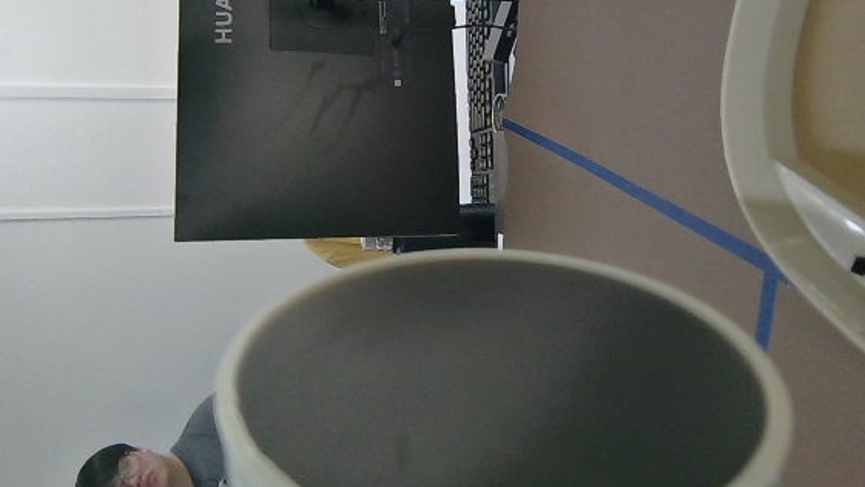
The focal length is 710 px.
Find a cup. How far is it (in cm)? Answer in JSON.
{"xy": [441, 384], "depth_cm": 14.7}
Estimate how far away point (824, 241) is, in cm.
16.6
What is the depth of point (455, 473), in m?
0.142
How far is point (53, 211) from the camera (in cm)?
246.3
